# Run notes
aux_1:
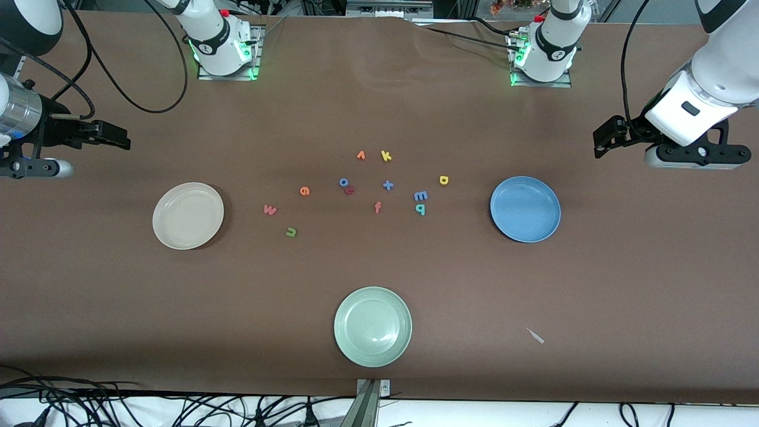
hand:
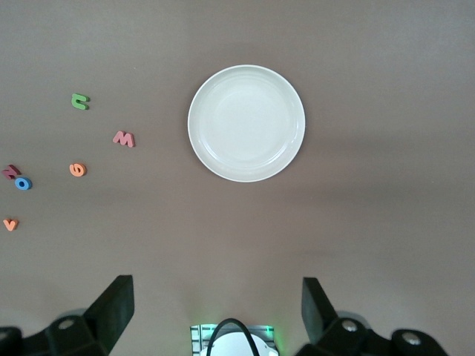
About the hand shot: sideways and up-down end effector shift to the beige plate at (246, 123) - right by 1 inch and up by 5 inches
